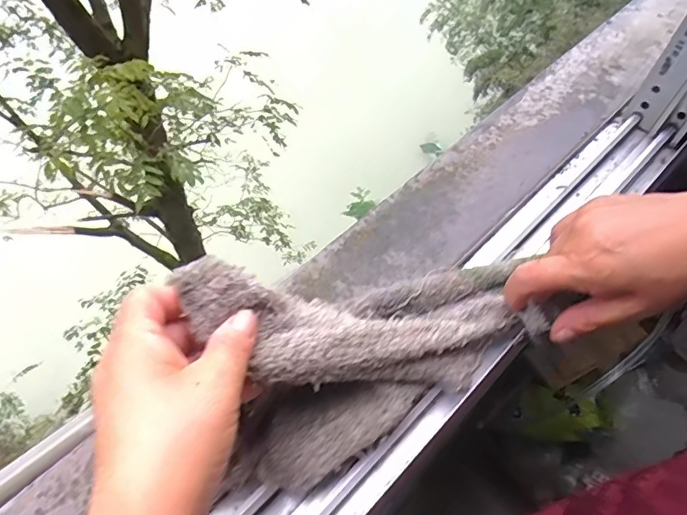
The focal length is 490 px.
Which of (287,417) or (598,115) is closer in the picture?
(287,417)

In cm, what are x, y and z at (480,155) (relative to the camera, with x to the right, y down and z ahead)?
(13.0, -9.7, 47.1)

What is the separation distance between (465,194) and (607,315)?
17.6 centimetres

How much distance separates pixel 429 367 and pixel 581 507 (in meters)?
0.113

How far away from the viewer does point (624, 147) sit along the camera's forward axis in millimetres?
489

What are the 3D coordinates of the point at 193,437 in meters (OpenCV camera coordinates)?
(-0.059, 0.071, 0.195)

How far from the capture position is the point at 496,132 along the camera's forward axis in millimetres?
491

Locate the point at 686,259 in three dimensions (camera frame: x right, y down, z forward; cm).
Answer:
(19.1, 0.1, 27.4)

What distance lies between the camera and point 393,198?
443mm

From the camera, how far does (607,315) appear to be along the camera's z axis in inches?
12.06

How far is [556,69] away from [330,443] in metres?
0.469

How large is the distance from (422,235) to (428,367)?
0.143 meters

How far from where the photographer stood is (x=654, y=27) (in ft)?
1.965

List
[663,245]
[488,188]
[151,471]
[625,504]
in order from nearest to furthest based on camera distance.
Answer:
1. [151,471]
2. [625,504]
3. [663,245]
4. [488,188]

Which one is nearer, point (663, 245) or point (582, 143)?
point (663, 245)

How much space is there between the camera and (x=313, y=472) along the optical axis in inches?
11.06

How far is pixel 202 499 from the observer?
0.191 meters

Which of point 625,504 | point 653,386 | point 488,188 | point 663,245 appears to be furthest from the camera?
point 653,386

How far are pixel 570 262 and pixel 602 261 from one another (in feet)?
0.056

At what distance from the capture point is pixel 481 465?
1.076m

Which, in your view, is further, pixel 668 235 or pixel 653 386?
pixel 653 386

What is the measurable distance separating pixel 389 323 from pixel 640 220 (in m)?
0.159

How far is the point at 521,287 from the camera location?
31.1cm
